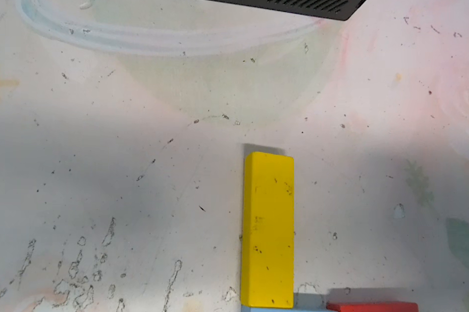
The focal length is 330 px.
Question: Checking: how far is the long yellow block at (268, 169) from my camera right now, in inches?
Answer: 8.4

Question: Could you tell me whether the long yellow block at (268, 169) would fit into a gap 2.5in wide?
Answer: Yes

